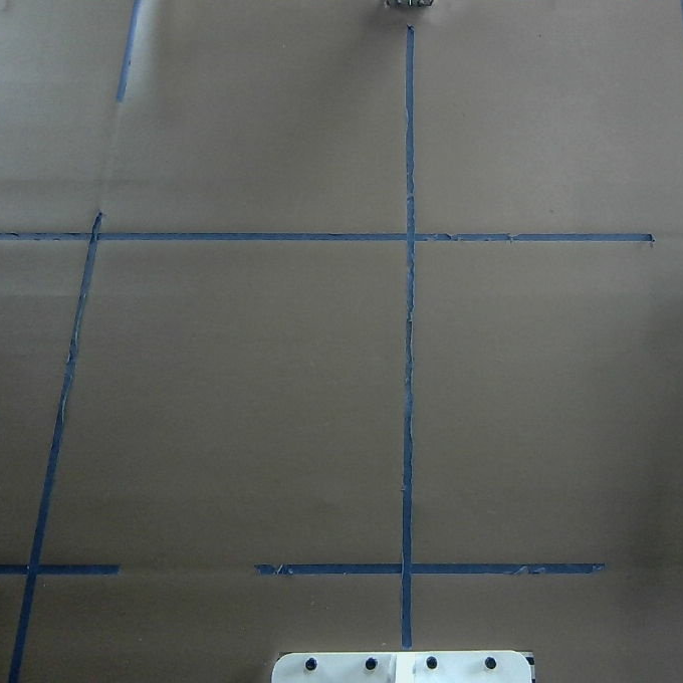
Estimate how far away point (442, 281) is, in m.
0.877
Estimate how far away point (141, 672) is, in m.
0.715
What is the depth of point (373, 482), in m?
0.790
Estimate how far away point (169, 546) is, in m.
0.762
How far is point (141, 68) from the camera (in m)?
0.982
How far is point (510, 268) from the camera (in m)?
0.887
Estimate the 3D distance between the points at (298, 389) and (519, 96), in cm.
50.6
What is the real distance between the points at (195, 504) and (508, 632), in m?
0.366
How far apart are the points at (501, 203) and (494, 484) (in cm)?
36.1
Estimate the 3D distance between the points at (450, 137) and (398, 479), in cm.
46.2
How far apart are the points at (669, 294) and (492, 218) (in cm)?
24.1
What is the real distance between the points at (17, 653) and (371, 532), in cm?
37.8
